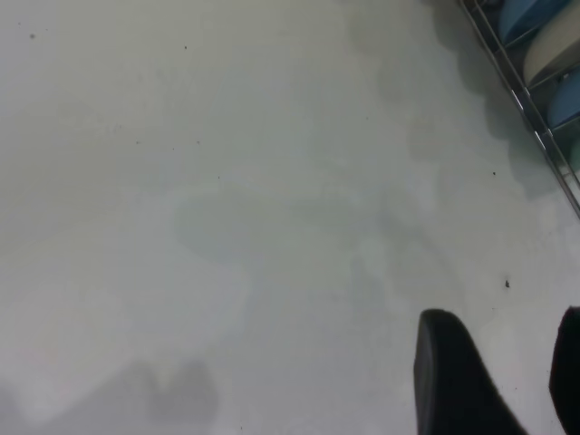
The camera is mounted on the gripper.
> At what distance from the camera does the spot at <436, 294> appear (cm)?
The spot at <436, 294> sits about 32.4 centimetres away.
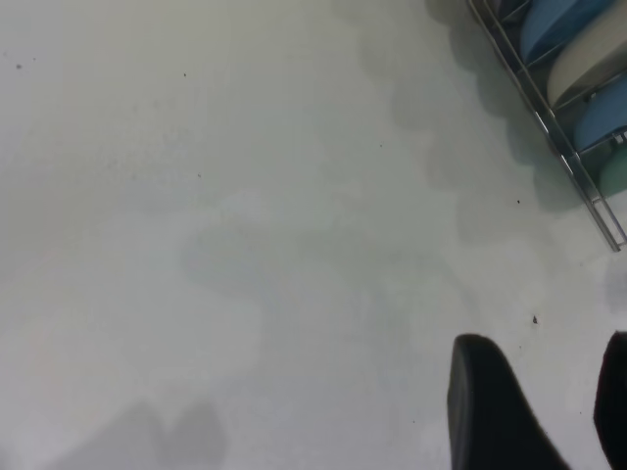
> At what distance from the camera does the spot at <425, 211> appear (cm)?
The spot at <425, 211> sits about 34.0 centimetres away.
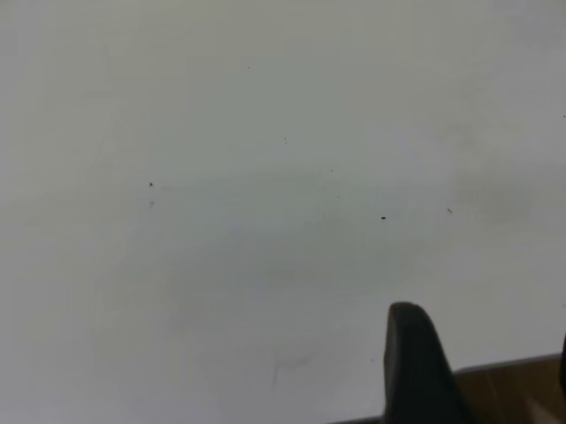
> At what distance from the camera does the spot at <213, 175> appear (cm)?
The spot at <213, 175> sits about 49.9 centimetres away.
